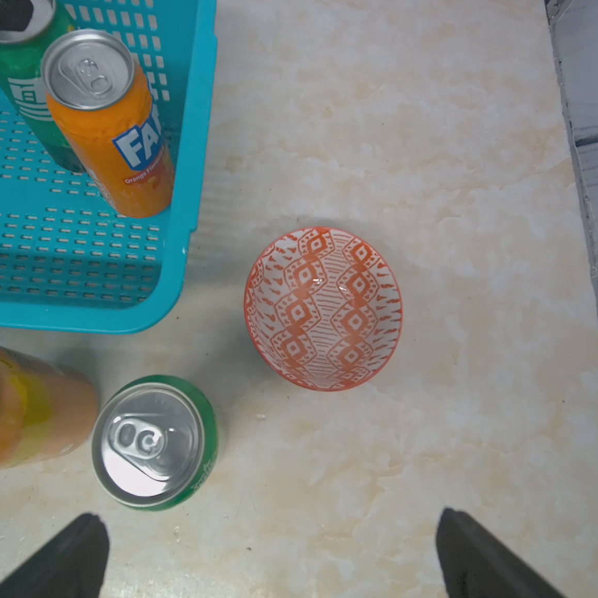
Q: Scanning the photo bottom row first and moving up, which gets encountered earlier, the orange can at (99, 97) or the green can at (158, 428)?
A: The green can.
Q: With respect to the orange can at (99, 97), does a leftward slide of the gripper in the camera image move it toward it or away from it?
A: Toward it.
